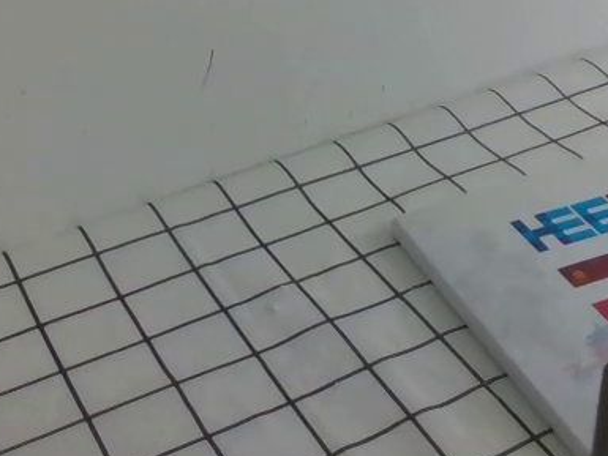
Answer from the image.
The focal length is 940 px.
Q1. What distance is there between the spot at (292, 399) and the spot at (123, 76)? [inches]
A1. 8.7 inches

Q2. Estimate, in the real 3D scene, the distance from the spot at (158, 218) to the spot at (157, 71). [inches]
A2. 4.0 inches

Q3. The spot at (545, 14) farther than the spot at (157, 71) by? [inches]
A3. 6.2 inches

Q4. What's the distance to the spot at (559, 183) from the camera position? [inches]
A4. 25.3 inches

